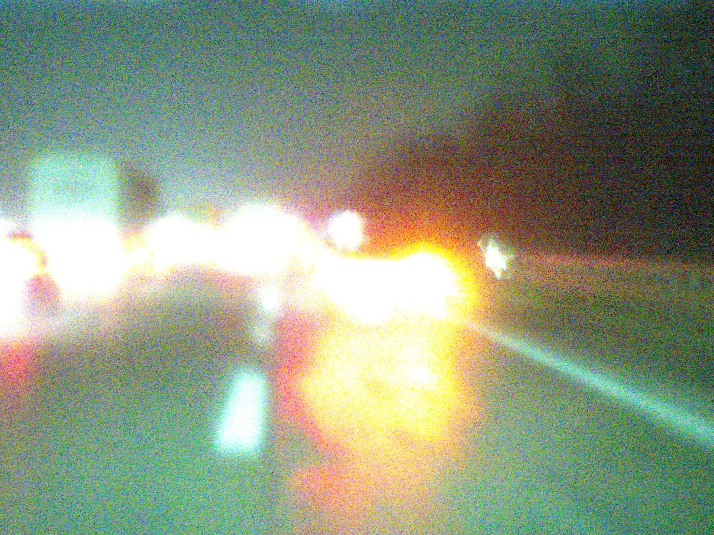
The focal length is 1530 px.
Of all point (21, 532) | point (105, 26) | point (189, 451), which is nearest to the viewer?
point (21, 532)

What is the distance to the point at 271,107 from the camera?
2376cm

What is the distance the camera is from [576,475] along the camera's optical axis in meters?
10.3

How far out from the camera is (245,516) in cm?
847

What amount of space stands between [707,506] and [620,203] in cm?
1539

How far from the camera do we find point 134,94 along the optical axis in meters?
23.8

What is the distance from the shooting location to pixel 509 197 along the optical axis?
24.1 metres

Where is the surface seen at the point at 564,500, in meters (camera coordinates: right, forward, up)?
(1.23, 9.11, -1.38)

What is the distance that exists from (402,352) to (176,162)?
4.62 metres

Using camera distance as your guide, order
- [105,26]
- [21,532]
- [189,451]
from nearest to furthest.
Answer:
[21,532]
[189,451]
[105,26]

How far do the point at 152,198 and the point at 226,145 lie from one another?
1.42 m

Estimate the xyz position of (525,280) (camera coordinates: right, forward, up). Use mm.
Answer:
(2661, 24121, -208)

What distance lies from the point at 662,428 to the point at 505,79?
1175 centimetres

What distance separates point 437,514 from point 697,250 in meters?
16.1

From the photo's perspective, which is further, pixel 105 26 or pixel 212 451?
pixel 105 26

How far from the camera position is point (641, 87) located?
23846 mm

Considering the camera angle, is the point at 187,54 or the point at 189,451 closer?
the point at 189,451

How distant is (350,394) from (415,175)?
3.56m

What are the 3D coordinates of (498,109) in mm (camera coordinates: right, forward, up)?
(2212, 23896, 2464)

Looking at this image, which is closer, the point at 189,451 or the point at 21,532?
the point at 21,532

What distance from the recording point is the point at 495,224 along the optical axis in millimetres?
24133

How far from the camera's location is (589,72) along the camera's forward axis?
23.9 meters

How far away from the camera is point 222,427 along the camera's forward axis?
12377 mm
